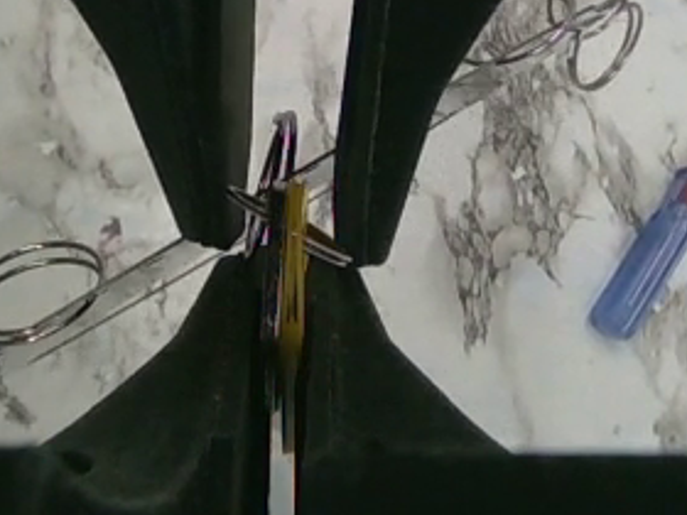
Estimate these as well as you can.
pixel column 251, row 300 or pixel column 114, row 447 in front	Pixel column 114, row 447.
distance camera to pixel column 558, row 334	46.5 cm.
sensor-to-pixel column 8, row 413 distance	39.9 cm.
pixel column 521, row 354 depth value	45.9 cm.
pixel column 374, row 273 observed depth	44.8 cm.
